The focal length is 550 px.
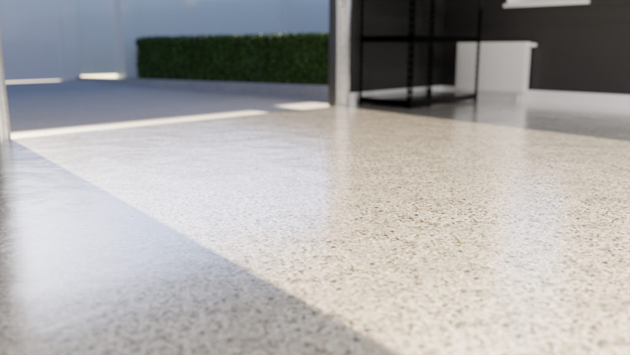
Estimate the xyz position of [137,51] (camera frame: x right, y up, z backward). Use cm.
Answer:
(-290, 206, -905)

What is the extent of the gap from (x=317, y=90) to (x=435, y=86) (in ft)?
4.32

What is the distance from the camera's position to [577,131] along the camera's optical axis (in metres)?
3.50

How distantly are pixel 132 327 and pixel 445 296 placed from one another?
61cm

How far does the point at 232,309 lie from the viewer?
1.07 metres

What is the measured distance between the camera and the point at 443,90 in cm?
616

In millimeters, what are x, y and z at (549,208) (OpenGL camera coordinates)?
(743, -96, -1752)

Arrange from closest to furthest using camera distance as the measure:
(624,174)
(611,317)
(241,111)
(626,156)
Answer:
(611,317) → (624,174) → (626,156) → (241,111)

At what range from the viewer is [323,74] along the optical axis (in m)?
6.41

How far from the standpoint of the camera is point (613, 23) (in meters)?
4.92

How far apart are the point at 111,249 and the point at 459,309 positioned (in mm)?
848

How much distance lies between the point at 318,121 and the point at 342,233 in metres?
2.60

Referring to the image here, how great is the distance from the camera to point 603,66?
5066 mm

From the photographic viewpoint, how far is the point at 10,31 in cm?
921

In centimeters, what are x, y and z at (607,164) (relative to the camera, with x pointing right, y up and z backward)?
(130, 6, -245)

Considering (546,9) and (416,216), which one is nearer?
(416,216)

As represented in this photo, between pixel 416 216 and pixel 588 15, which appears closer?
pixel 416 216

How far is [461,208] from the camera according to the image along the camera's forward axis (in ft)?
5.77

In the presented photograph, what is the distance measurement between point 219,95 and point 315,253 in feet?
18.6

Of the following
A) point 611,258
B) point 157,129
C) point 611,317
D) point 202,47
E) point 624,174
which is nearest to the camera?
point 611,317

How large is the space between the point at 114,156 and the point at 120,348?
186 centimetres

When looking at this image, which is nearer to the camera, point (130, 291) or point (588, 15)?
point (130, 291)

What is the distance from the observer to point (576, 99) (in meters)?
5.24
